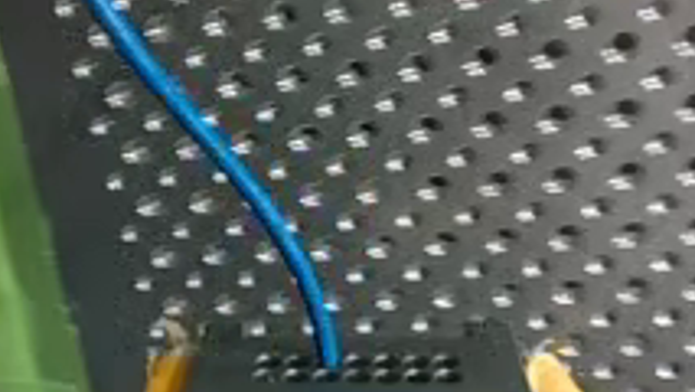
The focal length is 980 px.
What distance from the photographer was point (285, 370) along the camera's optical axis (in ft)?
0.391

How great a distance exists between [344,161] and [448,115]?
3.9 centimetres

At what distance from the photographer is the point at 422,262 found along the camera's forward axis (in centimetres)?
33.1

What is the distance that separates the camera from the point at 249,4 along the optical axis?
308mm

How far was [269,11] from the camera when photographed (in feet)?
1.012

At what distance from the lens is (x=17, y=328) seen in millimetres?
377

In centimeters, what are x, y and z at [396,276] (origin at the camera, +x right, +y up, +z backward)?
(1.7, -2.7, -33.5)

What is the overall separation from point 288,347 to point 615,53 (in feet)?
0.659

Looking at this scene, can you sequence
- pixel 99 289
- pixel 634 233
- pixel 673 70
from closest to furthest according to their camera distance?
pixel 673 70
pixel 634 233
pixel 99 289

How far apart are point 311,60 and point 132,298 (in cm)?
11.6

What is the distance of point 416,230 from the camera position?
0.327 meters

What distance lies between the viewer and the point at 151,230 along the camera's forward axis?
0.347 metres

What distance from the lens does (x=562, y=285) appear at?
1.077 ft

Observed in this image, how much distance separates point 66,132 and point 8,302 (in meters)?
0.078

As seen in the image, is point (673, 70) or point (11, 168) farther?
point (11, 168)

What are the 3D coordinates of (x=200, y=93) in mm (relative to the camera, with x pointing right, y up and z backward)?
(-48, 34, -323)

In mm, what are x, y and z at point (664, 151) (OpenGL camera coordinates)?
(96, 13, -301)

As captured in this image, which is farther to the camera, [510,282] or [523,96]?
[510,282]

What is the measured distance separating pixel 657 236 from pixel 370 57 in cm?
10.7

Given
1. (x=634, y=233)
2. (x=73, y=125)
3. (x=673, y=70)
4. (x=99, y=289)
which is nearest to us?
(x=673, y=70)

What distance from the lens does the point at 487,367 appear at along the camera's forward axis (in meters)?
0.119

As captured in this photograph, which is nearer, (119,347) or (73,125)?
(73,125)

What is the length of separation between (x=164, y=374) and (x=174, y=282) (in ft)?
0.759
